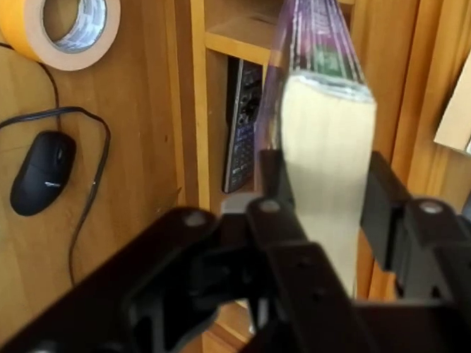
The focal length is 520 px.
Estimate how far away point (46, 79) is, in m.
0.588
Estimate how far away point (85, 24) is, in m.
0.582
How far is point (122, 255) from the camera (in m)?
0.107
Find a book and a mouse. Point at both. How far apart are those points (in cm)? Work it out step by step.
Book: at (316, 109), depth ≈ 15.3 cm
Mouse: at (43, 174), depth ≈ 59.1 cm
Offset across the image ≈ 24.2 cm
Depth offset = 59.1 - 15.3 = 43.8 cm
Straight-line distance = √(offset across the image² + depth offset²) = √(24.2² + 43.8²) = 50.0 cm
